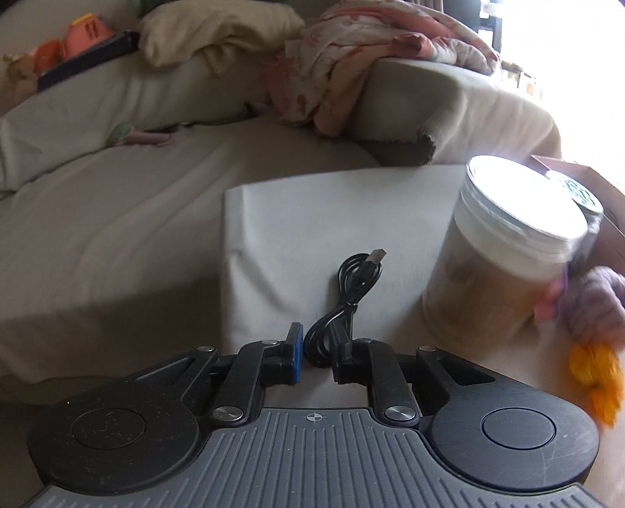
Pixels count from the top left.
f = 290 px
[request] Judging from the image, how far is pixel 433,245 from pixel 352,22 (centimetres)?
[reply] 50.3 cm
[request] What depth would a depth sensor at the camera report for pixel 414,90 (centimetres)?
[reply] 36.2 cm
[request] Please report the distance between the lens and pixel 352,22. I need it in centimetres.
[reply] 43.9 cm
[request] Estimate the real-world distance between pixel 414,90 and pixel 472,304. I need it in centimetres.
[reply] 36.0 cm
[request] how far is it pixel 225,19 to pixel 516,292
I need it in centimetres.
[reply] 80.7 cm
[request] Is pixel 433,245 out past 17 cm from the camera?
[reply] yes
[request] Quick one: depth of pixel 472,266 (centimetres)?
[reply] 12.5 cm
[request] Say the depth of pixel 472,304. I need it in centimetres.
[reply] 13.4 cm
